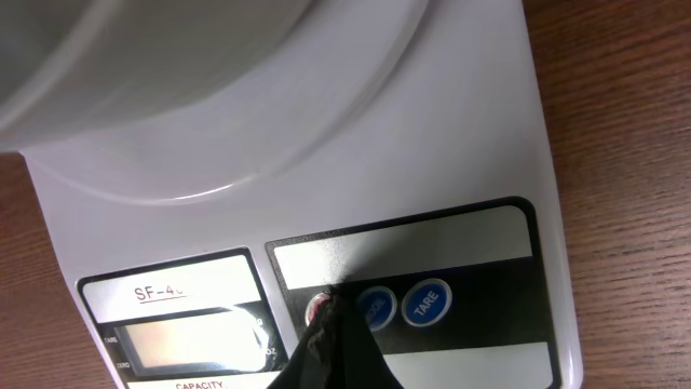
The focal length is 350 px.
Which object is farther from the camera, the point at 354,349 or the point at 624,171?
the point at 624,171

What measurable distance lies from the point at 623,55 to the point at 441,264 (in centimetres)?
7.1

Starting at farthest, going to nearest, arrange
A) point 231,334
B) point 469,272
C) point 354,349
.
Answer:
point 231,334, point 469,272, point 354,349

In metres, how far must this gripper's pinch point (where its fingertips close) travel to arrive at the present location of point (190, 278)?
0.05

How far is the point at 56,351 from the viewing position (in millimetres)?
158

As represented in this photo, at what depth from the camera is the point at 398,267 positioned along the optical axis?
0.09m

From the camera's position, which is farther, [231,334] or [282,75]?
[231,334]

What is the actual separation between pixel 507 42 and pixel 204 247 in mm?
94

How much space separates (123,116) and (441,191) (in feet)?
0.28

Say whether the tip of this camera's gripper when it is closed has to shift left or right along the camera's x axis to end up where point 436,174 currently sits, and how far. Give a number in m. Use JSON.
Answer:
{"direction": "right", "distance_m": 0.022}

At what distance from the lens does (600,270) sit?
0.10 meters

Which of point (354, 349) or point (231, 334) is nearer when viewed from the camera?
point (354, 349)

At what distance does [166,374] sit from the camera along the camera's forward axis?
0.395ft

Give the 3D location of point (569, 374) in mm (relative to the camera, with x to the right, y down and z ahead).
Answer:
(57, 45, 88)

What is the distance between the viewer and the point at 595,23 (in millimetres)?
89

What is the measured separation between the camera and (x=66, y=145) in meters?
0.10

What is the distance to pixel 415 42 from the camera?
3.02 inches

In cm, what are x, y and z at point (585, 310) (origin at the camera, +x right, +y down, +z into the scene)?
(6.8, 3.3, 9.9)

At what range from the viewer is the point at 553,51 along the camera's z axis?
0.09 metres

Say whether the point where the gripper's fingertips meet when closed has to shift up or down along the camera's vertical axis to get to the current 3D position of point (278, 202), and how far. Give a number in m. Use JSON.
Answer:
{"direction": "up", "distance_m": 0.032}

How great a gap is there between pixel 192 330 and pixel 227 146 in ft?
0.20

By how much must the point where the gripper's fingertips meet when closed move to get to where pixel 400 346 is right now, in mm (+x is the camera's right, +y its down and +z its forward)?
(16, 8, 2)

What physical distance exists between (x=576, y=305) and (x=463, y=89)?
7.1 cm

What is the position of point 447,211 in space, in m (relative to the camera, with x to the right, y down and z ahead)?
(0.024, 0.004, 0.084)

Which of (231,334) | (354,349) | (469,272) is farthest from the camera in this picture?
(231,334)

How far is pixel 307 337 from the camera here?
73mm

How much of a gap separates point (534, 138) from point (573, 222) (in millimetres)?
36
